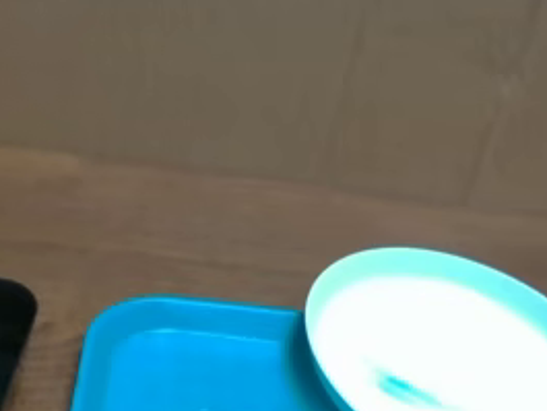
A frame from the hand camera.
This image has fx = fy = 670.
From the camera's viewpoint, the farther of point (543, 290) and point (349, 341) is point (543, 290).
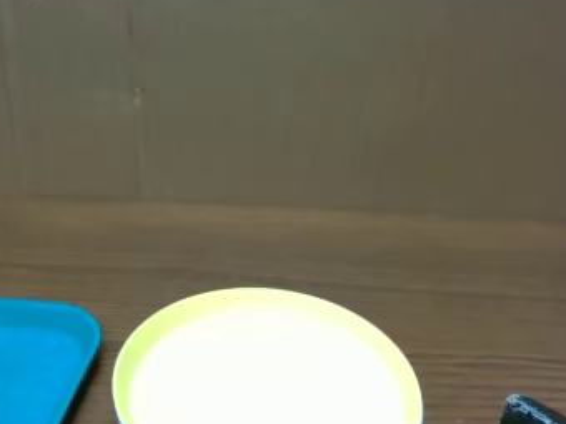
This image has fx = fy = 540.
From the camera's viewpoint, the farther of point (90, 351) and point (307, 95) is point (307, 95).
